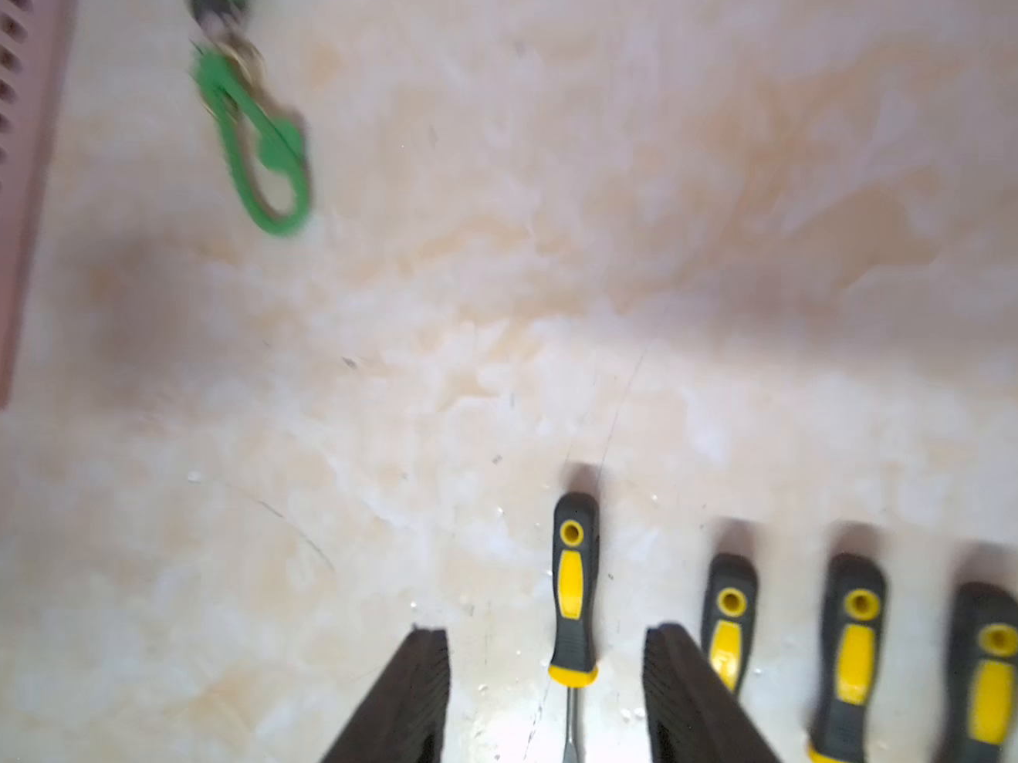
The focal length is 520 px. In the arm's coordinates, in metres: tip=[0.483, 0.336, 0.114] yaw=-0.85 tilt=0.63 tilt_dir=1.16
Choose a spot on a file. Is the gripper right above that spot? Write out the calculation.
File: at (573, 601)
Going straight down, the gripper lands at: (620, 552)
Offset right in the picture ≈ -0.015 m
Offset up in the picture ≈ -0.014 m
Picture right, in the arm's axes = (cos(yaw), sin(yaw)) = (cos(-0.85), sin(-0.85)) = (0.660, -0.751)
Picture up, in the arm's axes = (-sin(yaw), cos(yaw)) = (0.751, 0.660)
Move = offset right × picture right + offset up × picture up = -0.015 × (0.660, -0.751) + (-0.014) × (0.751, 0.660) = (-0.020, 0.002) m
New position = tip + move = (0.483, 0.336) + (-0.020, 0.002) = (0.463, 0.338) m
Distance to move = √((-0.020)² + 0.002²) = 0.02010 m
Lined up (within 0.02 m)? 0.02010 ≥ 0.02, so no
